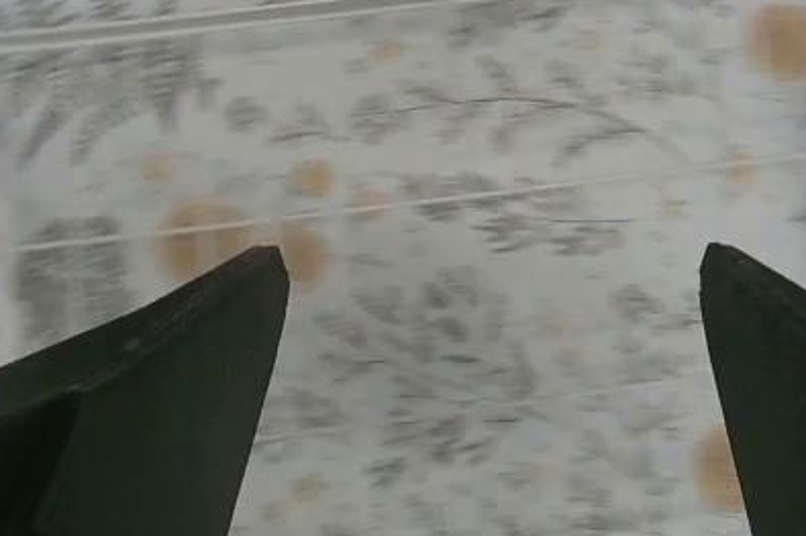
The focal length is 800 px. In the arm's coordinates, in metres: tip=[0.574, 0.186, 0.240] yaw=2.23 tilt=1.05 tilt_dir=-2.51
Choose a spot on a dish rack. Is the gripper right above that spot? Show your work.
Dish rack: at (490, 170)
Where the gripper would land: (473, 286)
Error right in the picture ≈ 0.008 m
Error up in the picture ≈ 0.054 m
Picture right, in the arm's axes = (cos(yaw), sin(yaw)) = (cos(2.23), sin(2.23)) = (-0.612, 0.790)
Picture up, in the arm's axes = (-sin(yaw), cos(yaw)) = (-0.790, -0.612)
Move = error right × picture right + error up × picture up = 0.008 × (-0.612, 0.790) + 0.054 × (-0.790, -0.612) = (-0.048, -0.027) m
Target = tip + move = (0.574, 0.186) + (-0.048, -0.027) = (0.526, 0.159) m
Distance to move = √((-0.048)² + (-0.027)²) = 0.055 m
Lined up (within 0.02 m)? 0.055 ≥ 0.02, so no
